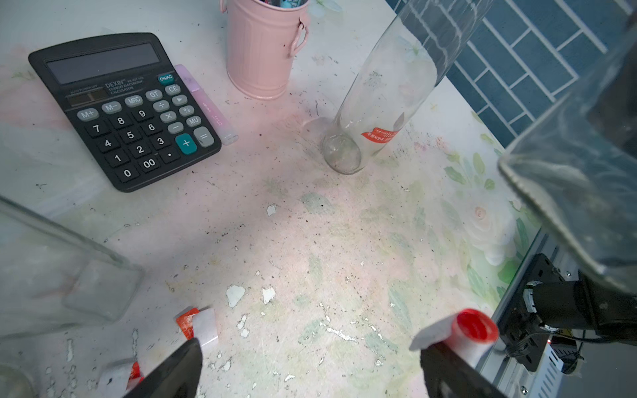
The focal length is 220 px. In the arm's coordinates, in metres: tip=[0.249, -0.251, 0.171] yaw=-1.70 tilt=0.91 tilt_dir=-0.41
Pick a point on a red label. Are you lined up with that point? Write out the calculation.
Red label: pixel (379, 136)
Spot straight below the gripper: (261, 323)
Error right in the picture ≈ 0.106 m
Error up in the picture ≈ 0.183 m
Picture right, in the arm's axes = (cos(yaw), sin(yaw)) = (cos(-1.70), sin(-1.70)) = (-0.129, -0.992)
Picture up, in the arm's axes = (-sin(yaw), cos(yaw)) = (0.992, -0.129)
Move = error right × picture right + error up × picture up = 0.106 × (-0.129, -0.992) + 0.183 × (0.992, -0.129) = (0.168, -0.129) m
New position = tip + move = (0.249, -0.251) + (0.168, -0.129) = (0.417, -0.380) m
Distance to move = √(0.168² + (-0.129)²) = 0.212 m
Lined up (within 0.02 m)? 0.212 ≥ 0.02, so no
